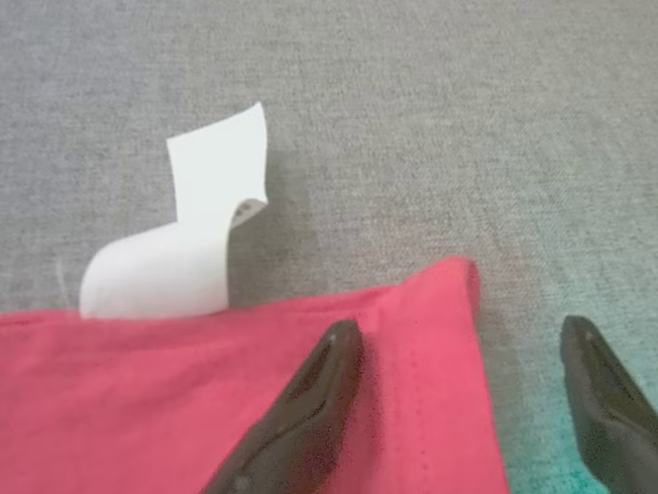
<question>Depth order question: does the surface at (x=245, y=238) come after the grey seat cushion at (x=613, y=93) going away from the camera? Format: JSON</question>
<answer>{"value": false}</answer>
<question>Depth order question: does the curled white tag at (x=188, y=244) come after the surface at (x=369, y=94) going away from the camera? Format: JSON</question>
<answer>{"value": false}</answer>
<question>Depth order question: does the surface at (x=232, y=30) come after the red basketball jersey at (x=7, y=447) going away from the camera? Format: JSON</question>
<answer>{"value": true}</answer>
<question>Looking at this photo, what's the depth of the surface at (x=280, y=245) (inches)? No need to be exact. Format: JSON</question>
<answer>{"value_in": 5}</answer>
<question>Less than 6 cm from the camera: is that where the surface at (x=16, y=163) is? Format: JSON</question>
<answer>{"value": false}</answer>
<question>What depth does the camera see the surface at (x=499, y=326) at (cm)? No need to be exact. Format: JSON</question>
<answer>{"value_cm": 11}</answer>
